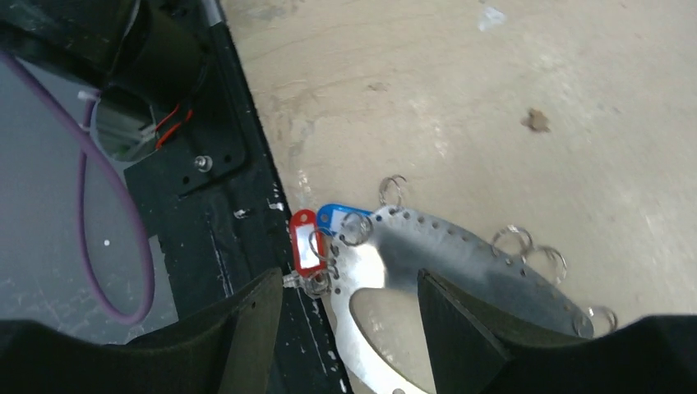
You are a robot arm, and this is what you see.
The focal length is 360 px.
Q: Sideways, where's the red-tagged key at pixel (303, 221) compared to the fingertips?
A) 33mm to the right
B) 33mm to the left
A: B
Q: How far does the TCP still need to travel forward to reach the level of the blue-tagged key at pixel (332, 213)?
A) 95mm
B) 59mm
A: A
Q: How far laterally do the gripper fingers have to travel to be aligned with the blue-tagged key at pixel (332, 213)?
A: 12mm to the left
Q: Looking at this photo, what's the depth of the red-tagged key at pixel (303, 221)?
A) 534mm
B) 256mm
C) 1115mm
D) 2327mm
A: B
